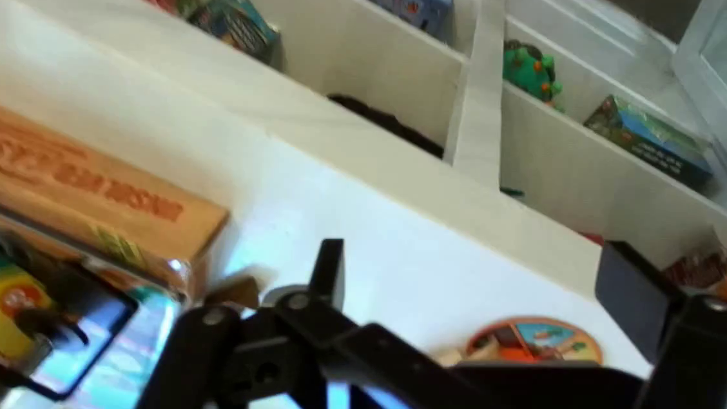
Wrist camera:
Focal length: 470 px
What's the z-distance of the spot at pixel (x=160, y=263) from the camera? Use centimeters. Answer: ~28.7 cm
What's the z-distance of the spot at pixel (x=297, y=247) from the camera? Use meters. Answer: ~0.328 m
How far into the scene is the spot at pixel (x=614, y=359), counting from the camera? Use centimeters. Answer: ~32.7 cm
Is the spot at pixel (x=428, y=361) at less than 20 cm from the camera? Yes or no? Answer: yes
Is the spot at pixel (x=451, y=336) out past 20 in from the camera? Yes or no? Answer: no
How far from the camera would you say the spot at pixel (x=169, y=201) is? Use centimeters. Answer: ~30.8 cm
